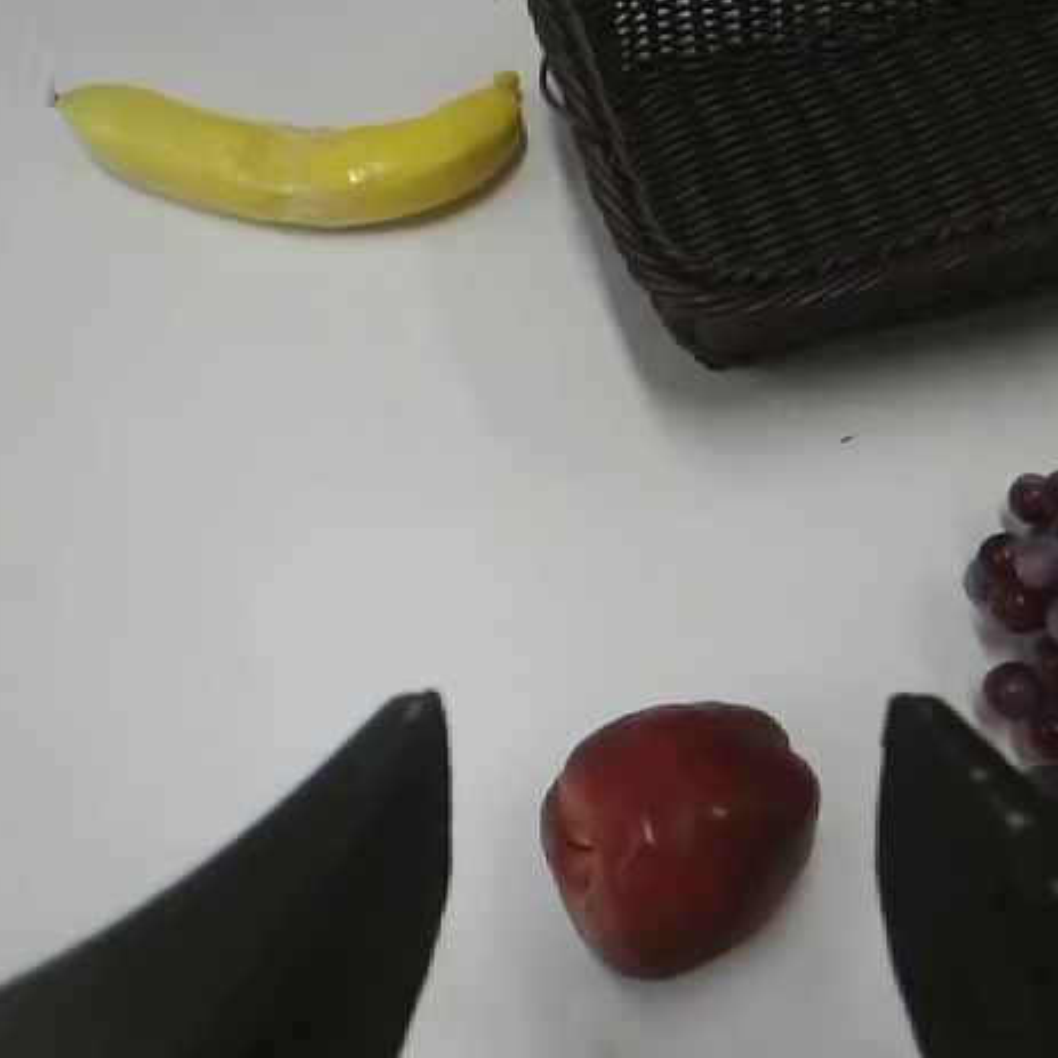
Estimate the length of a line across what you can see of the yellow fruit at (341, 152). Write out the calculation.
Physical span ≈ 16.7 cm
Edges: (96, 159), (518, 148)
Span in pixels = √((518 - 96)² + (159 - 148)²) = 422 px
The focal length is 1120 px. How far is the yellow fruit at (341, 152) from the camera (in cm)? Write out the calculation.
Distance from the camera = focal length · physical span / span in pixels = 1120 · 16.7 / 422 = 44.3 cm
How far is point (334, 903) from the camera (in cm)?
8.2
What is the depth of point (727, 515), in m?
0.43
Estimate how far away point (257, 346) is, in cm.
44.2
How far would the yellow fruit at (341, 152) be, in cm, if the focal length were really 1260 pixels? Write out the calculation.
Distance from the camera = focal length · physical span / span in pixels = 1260 · 16.7 / 422 = 49.9 cm
